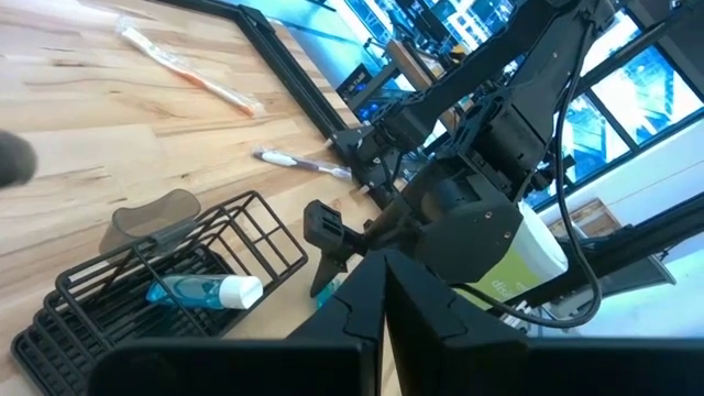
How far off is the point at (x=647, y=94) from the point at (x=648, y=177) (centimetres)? 88.2 centimetres
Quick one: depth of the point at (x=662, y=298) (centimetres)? 355.2 centimetres
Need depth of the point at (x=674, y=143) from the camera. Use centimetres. 362.8 centimetres
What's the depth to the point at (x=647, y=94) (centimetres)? 371.8 centimetres
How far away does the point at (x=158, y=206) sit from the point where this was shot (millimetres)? 238 millimetres
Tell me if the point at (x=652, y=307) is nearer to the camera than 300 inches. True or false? true
